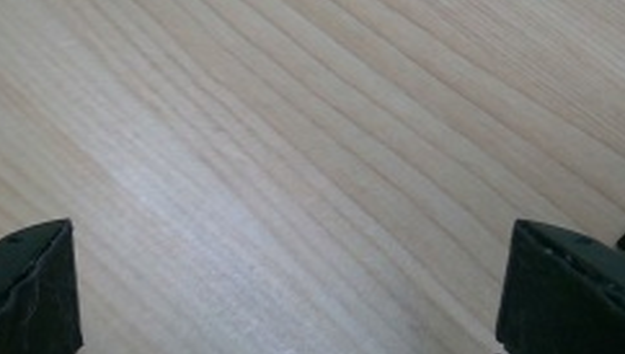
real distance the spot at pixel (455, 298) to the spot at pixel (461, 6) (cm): 9
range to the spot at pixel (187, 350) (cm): 12
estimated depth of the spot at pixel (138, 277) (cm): 13
